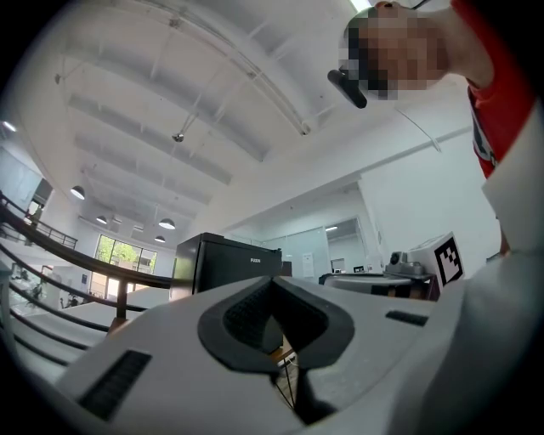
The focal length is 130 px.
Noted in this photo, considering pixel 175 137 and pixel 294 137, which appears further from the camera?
pixel 294 137

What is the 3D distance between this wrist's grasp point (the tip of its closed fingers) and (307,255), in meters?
3.866

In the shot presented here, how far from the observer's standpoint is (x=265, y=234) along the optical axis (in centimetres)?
521.7

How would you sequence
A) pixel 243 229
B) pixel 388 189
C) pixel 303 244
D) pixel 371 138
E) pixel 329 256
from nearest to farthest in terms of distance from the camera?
pixel 388 189
pixel 371 138
pixel 329 256
pixel 303 244
pixel 243 229

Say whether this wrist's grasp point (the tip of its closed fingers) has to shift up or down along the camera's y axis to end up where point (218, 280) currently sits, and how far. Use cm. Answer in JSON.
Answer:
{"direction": "down", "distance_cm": 15.3}

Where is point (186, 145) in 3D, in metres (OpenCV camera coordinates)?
(-2.165, -1.806, 2.693)

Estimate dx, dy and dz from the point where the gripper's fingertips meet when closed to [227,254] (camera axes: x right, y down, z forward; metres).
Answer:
(-0.159, 0.079, 0.309)

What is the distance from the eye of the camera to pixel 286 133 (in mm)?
2460

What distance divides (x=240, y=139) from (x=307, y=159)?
1.598 m

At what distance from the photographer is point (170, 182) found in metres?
3.737

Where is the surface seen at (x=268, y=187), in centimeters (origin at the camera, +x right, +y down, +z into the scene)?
(-5.9, -55.4, 242.6)

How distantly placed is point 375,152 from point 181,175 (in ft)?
15.637

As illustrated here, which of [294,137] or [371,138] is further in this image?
[294,137]

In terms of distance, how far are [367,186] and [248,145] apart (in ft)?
8.315

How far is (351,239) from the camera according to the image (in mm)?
6163

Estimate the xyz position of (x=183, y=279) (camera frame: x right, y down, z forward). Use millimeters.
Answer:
(-333, 242, 401)

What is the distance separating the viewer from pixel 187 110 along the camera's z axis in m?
1.698

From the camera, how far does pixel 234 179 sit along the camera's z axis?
3.710 m

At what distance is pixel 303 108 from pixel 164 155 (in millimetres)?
3681

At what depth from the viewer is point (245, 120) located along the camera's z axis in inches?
86.67

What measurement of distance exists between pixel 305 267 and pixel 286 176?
270.4 cm

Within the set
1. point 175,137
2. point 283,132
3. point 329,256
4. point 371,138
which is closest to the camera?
point 371,138

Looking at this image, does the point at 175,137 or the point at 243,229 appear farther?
the point at 243,229

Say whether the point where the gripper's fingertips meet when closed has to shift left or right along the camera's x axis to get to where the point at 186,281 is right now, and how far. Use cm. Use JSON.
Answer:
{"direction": "left", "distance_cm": 30.4}

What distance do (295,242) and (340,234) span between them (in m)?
3.400

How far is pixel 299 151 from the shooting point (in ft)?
7.085

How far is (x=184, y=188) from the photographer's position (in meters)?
4.076
